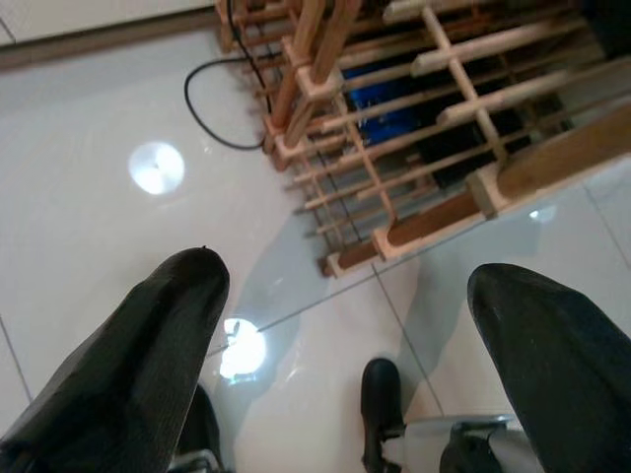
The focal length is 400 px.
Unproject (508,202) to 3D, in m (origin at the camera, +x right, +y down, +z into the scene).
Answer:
(0.143, -0.027, 0.301)

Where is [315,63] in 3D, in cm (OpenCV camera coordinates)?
(-0.4, -18.5, 42.1)

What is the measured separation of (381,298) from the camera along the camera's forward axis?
728 millimetres

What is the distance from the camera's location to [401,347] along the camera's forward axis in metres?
0.72

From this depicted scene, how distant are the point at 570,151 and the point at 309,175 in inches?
19.95

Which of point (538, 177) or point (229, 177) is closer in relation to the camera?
point (538, 177)

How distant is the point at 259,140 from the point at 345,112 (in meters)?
0.27

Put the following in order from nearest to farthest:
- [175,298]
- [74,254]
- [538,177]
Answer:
[175,298] → [538,177] → [74,254]

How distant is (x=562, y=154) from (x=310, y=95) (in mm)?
271

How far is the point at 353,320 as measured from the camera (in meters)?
0.71

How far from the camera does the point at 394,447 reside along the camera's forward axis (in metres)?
0.60

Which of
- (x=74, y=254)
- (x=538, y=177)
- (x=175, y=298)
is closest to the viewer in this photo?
(x=175, y=298)

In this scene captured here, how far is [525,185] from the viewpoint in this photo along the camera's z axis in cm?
28.4

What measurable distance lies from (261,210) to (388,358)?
34.3cm

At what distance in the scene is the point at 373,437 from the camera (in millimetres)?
656

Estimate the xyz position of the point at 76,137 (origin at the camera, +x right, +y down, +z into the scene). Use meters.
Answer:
(-0.401, -0.168, 0.659)

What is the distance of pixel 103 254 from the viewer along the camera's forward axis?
0.64m

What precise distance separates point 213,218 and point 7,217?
308 millimetres

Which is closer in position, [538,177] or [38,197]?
[538,177]

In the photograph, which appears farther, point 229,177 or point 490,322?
point 229,177

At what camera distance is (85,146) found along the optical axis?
2.164 feet

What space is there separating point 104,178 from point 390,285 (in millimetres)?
526

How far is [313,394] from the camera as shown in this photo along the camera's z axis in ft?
2.20
